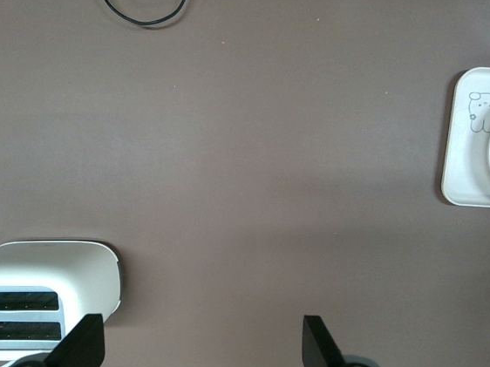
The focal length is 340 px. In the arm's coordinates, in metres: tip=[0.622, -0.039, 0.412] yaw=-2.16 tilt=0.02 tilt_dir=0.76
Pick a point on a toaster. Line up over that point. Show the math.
Toaster: at (34, 298)
Spot straight below the gripper: (223, 223)
Offset right in the picture ≈ -0.272 m
Offset up in the picture ≈ -0.089 m
Picture right, in the arm's axes = (cos(yaw), sin(yaw)) = (cos(-2.16), sin(-2.16)) = (-0.556, -0.831)
Picture up, in the arm's axes = (-sin(yaw), cos(yaw)) = (0.831, -0.556)
Move = offset right × picture right + offset up × picture up = -0.272 × (-0.556, -0.831) + (-0.089) × (0.831, -0.556) = (0.077, 0.276) m
Target = tip + move = (0.622, -0.039) + (0.077, 0.276) = (0.699, 0.237) m
Length of the move = √(0.077² + 0.276²) = 0.287 m
Lined up before the move (within 0.02 m)? 0.287 ≥ 0.02, so no
